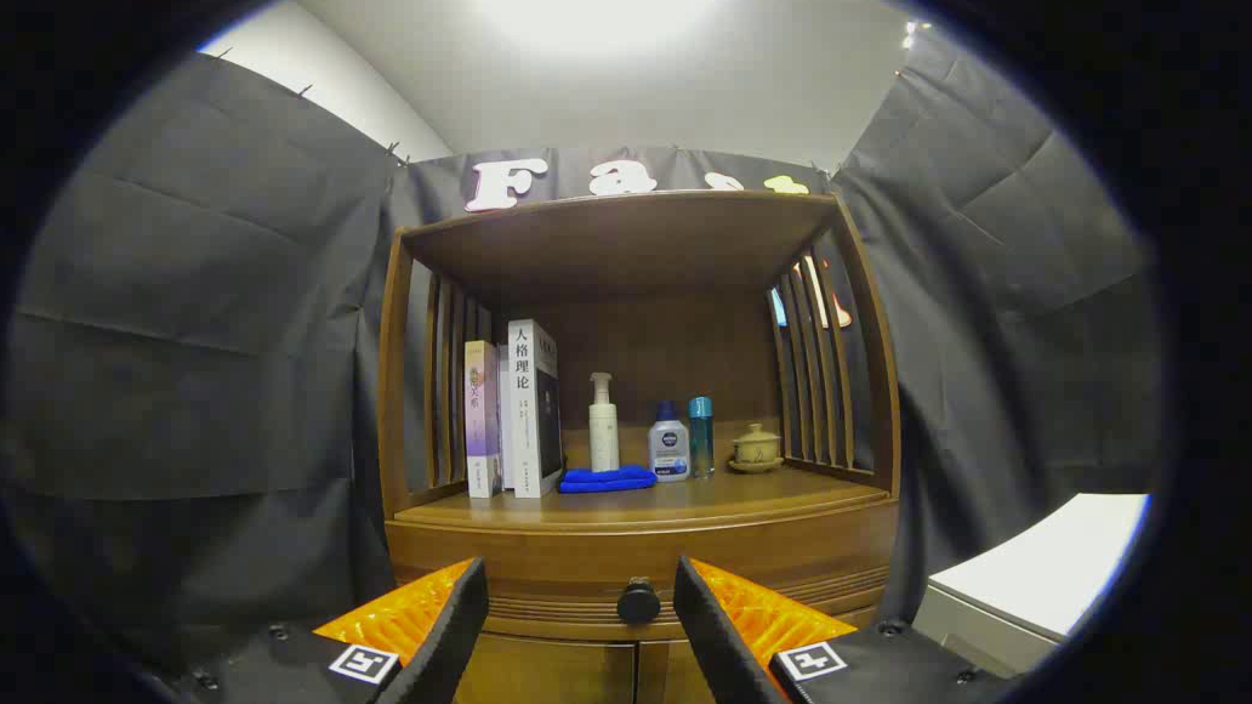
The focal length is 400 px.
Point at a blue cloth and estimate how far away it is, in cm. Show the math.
Location: (581, 480)
Endpoints: (561, 481), (655, 477)
Span in pixels = √((655 − 561)² + (481 − 477)²) = 94 px
Real span ≈ 12.8 cm
Distance from the camera = focal length × real span ÷ span in pixels = 400 × 12.8 ÷ 94 = 54.5 cm
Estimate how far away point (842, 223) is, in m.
0.354
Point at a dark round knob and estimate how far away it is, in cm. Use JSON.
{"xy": [641, 601], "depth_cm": 28.4}
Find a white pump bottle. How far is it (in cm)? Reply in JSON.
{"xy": [603, 410], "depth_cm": 60.3}
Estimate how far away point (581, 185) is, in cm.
114.7
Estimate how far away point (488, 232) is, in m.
0.432
